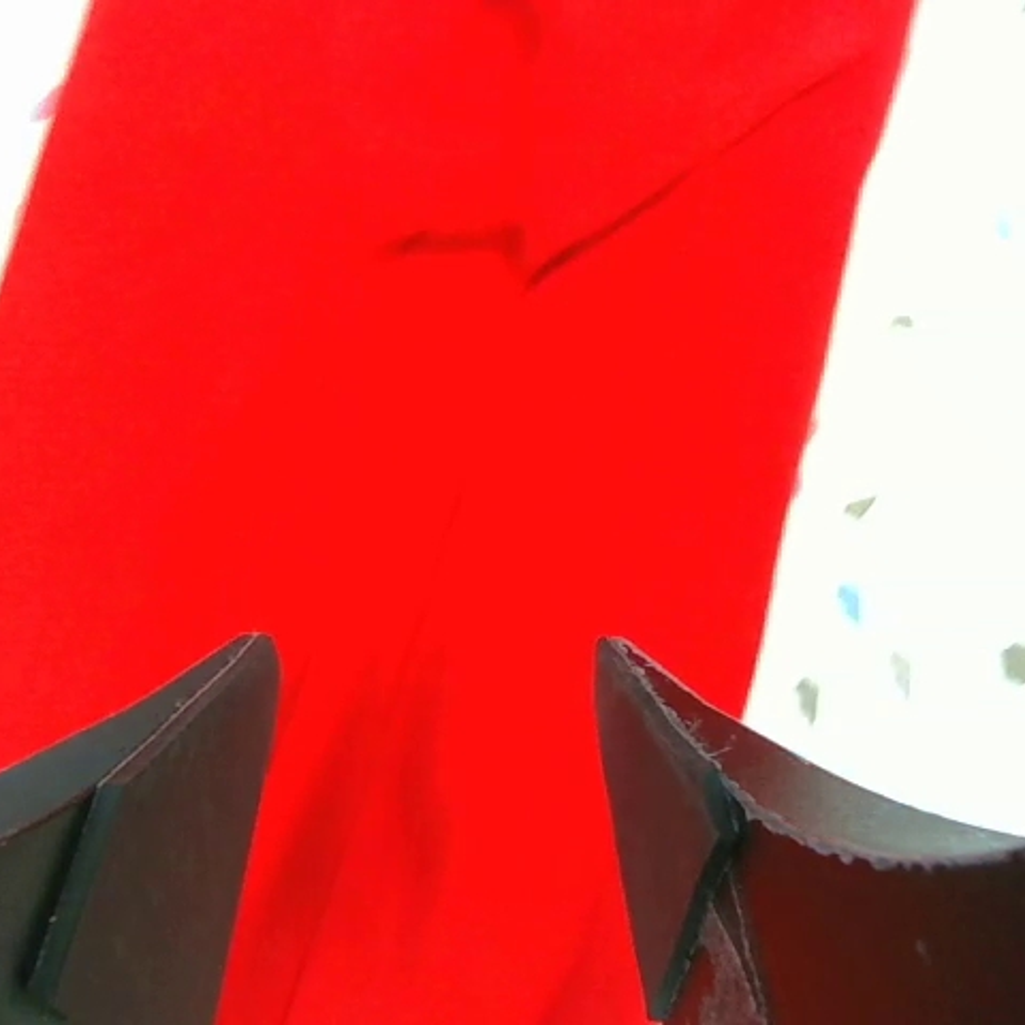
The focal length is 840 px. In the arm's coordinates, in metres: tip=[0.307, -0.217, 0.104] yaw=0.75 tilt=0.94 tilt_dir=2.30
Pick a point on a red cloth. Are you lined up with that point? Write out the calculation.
Red cloth: at (411, 321)
Where the gripper would land if lowered straight down: (436, 634)
Error right in the image ~ -0.007 m
Error up in the image ~ 0.090 m
Image right, in the arm's axes = (cos(yaw), sin(yaw)) = (cos(0.75), sin(0.75)) = (0.732, 0.682)
Image up, in the arm's axes = (-sin(yaw), cos(yaw)) = (-0.682, 0.732)
Move = error right * image right + error up * image up = -0.007 * (0.732, 0.682) + 0.090 * (-0.682, 0.732) = (-0.067, 0.061) m
Goal = tip + move = (0.307, -0.217) + (-0.067, 0.061) = (0.240, -0.156) m
Length of the move = sqrt((-0.067)**2 + 0.061**2) = 0.091 m
Lined up (within 0.02 m)? 0.091 >= 0.02, so no
